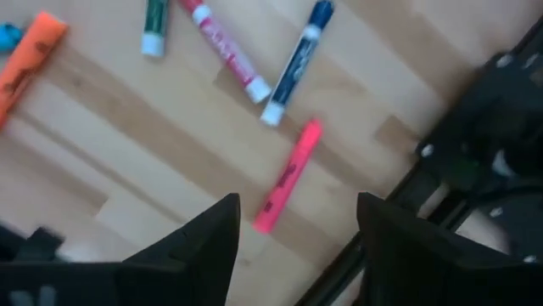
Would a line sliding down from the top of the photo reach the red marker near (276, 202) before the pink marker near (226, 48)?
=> No.
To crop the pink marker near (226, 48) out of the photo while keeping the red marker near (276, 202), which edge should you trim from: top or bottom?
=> Top.
